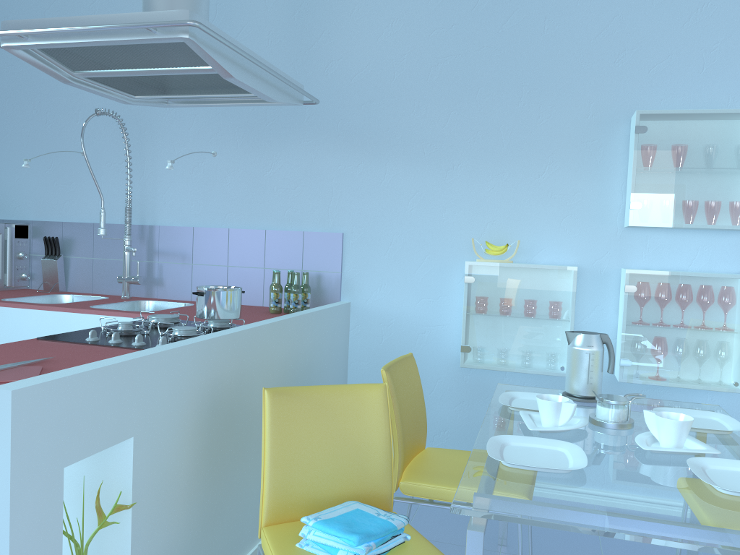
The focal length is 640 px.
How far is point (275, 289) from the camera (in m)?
2.869
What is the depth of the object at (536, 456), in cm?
150.5
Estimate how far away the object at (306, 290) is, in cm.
288.0
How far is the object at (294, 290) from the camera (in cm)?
281.9
